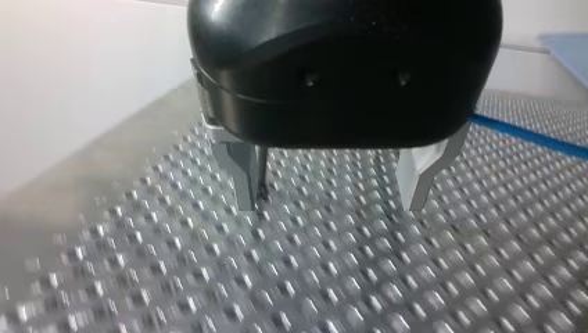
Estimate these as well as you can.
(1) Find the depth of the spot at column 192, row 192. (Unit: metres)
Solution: 0.267 metres.
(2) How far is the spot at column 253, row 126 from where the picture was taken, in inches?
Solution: 3.5 inches.
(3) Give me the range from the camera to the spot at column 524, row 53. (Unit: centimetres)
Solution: 108.5 centimetres.
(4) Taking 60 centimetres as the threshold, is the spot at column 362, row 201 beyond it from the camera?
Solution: No.
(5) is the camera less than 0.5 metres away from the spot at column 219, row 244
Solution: Yes.
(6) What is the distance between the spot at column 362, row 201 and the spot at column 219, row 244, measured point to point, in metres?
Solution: 0.108 metres.
